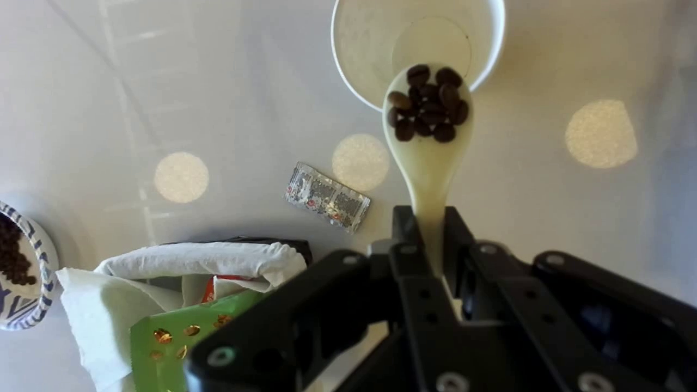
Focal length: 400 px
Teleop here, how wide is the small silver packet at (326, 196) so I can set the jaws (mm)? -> About 34 mm.
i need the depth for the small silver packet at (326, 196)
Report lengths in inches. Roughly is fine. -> I'd estimate 14 in.
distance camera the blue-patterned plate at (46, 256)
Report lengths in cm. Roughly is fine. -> I'd estimate 41 cm.
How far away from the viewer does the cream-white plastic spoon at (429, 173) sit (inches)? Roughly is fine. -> Roughly 6 in.
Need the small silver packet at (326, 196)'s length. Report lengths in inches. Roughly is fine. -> My estimate is 3 in.
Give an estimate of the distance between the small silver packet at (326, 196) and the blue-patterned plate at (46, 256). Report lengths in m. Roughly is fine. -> Looks like 0.31 m.
